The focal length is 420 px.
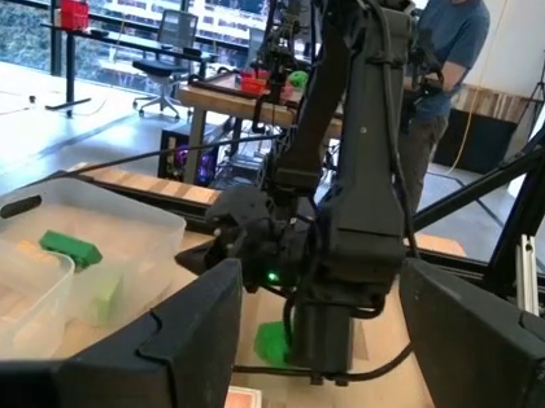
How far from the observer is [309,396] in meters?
0.395

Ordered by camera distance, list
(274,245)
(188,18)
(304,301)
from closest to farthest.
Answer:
(304,301) < (274,245) < (188,18)

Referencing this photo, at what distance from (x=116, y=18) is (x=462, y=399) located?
488.9 cm

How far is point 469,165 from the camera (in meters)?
4.585

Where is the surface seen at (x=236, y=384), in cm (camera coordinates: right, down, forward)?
(-3.3, 17.0, 39.5)

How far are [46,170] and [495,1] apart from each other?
12.814 ft

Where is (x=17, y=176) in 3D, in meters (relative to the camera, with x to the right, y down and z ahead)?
(-1.608, -0.172, 2.702)

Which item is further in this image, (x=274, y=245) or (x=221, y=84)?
(x=221, y=84)

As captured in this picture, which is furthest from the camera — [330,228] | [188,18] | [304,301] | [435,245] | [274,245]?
[188,18]

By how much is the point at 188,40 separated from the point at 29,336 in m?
4.246

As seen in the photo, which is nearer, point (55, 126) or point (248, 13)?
point (55, 126)

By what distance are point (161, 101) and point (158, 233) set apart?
424.5cm

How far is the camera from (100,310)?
442 mm

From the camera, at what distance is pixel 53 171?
113.34 inches

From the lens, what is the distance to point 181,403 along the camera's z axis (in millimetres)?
62

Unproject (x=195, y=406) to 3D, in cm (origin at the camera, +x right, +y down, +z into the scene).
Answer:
(-1.3, 3.3, 6.9)

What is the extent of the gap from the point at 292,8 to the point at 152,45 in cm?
253.3

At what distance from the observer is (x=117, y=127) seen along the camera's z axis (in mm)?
4018

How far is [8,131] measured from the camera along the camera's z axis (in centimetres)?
342.5

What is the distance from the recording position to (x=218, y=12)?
414.6 centimetres

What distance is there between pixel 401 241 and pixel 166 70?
4.107m

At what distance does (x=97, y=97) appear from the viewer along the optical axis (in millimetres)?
4686

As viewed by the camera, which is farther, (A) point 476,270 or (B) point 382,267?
(A) point 476,270
